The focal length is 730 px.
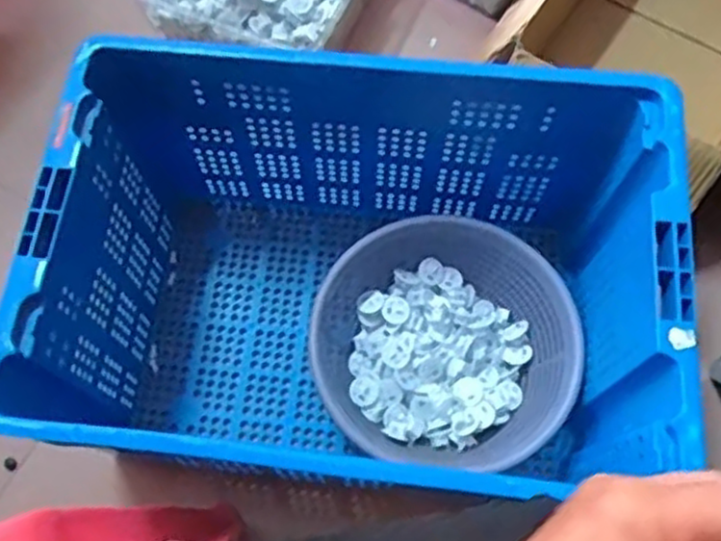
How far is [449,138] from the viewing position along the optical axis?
805mm

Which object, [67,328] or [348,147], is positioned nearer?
[67,328]

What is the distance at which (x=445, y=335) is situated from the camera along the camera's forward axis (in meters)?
0.88

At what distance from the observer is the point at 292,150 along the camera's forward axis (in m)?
0.87

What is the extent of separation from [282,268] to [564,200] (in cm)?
36.9

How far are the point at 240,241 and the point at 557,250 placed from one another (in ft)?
1.36

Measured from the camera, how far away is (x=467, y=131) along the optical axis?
2.593ft

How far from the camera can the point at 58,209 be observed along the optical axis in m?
0.66

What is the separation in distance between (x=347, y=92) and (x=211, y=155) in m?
0.22

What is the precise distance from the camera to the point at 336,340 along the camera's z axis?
91.7cm

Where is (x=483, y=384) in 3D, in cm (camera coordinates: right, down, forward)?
(14.4, 13.4, 86.2)

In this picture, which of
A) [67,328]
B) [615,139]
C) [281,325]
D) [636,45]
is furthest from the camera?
[636,45]

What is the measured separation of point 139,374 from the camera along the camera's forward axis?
88.9 centimetres

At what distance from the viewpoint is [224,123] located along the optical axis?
0.83 m

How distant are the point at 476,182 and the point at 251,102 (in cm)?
28.7

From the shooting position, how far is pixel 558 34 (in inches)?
42.62

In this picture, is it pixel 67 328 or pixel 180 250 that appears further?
pixel 180 250

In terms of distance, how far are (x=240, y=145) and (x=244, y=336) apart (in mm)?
242

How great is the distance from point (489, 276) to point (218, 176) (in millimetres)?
366

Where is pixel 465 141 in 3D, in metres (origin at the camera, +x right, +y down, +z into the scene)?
(0.115, -0.142, 0.808)

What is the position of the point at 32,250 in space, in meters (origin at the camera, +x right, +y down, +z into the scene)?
(-0.291, -0.017, 0.635)

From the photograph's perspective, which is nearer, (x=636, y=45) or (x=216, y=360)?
(x=216, y=360)

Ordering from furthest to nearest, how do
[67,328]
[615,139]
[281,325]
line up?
[281,325] → [615,139] → [67,328]
